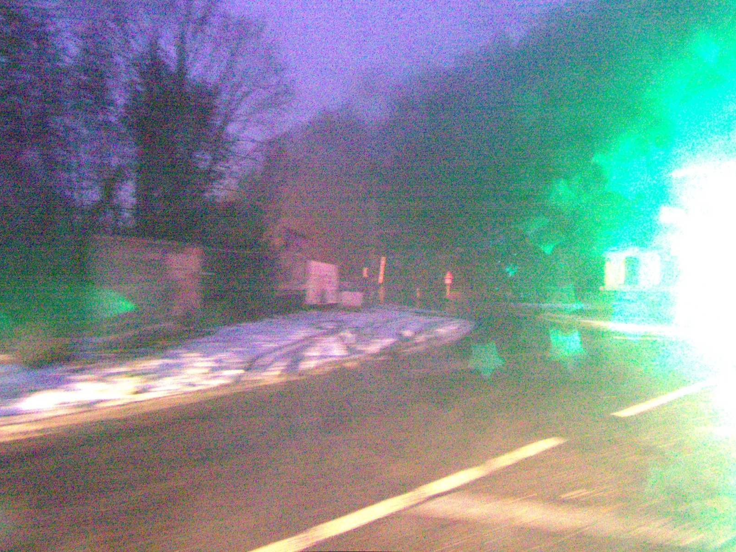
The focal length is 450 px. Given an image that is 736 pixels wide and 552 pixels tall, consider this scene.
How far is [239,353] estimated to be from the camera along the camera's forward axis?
725 cm

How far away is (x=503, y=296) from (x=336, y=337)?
3968cm

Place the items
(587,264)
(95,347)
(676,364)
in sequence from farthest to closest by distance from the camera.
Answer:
(587,264) > (676,364) > (95,347)

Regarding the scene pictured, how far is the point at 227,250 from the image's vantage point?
14.0 metres

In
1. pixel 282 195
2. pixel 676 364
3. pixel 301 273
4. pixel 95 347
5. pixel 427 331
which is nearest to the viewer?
pixel 95 347

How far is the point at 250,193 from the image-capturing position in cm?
2325

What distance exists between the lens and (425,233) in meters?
50.5

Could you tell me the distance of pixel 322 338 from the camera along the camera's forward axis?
9.35 metres

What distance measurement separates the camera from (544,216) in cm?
5112

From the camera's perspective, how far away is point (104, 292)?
6.74 m

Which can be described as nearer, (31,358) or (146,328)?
(31,358)

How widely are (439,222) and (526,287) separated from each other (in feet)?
35.6

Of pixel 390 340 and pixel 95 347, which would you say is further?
pixel 390 340

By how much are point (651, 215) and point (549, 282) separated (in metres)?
28.7

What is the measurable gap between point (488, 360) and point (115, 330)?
640cm

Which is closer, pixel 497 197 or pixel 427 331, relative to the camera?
pixel 427 331

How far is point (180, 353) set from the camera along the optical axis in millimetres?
6941

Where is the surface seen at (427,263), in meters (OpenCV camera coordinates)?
(7.17, -1.48, 55.45)

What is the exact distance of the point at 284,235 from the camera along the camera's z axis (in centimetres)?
1378

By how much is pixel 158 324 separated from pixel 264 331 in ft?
7.15

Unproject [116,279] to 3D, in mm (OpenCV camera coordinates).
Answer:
(-3956, 55, 6977)

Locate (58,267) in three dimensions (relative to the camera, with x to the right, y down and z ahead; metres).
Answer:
(-8.61, -0.24, 12.30)

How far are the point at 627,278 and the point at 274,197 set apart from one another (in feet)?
79.9
